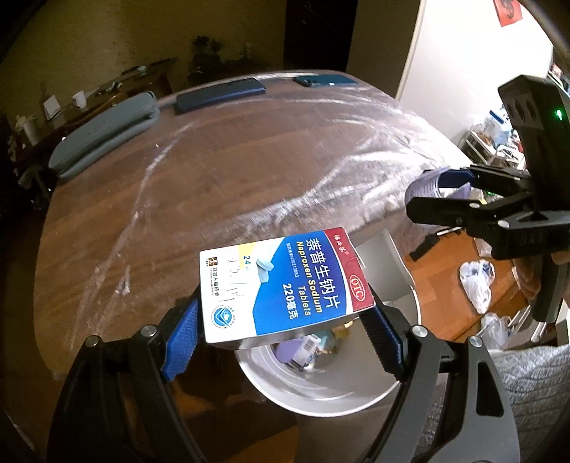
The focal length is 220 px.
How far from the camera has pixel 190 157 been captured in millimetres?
225

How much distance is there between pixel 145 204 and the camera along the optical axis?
187 mm

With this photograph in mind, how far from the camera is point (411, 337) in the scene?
0.066m

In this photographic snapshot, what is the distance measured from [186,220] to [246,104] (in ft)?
0.752

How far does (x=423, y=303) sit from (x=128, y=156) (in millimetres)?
1259

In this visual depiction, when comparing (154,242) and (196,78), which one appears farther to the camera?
(196,78)

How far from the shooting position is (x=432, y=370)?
0.156ft

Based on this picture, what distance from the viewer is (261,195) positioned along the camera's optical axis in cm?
19.6

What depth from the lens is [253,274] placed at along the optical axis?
0.314 feet

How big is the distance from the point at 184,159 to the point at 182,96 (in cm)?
18.5

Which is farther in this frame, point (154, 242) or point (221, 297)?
point (154, 242)

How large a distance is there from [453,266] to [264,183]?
1.380 metres

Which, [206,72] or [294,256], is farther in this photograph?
[206,72]

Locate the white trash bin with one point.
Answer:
[321, 395]

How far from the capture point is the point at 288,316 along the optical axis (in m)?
0.085

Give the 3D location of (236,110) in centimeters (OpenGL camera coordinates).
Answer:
(-7.2, 18.3, -29.0)

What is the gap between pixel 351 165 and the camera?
0.228 meters

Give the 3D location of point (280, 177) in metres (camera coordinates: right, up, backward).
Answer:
(-0.003, 0.054, -0.210)
